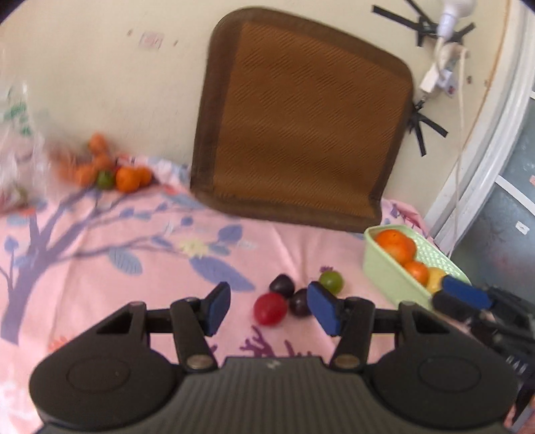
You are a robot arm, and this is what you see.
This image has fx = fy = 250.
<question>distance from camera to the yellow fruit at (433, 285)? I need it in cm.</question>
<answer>about 26.5 centimetres</answer>
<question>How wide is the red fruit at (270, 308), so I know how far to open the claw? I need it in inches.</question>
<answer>about 1.2 inches</answer>
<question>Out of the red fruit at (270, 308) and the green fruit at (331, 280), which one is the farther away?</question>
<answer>the green fruit</answer>
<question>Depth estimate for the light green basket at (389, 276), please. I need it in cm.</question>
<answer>about 29.1 centimetres</answer>
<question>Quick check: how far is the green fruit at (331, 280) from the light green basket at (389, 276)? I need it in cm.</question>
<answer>about 9.0 centimetres</answer>
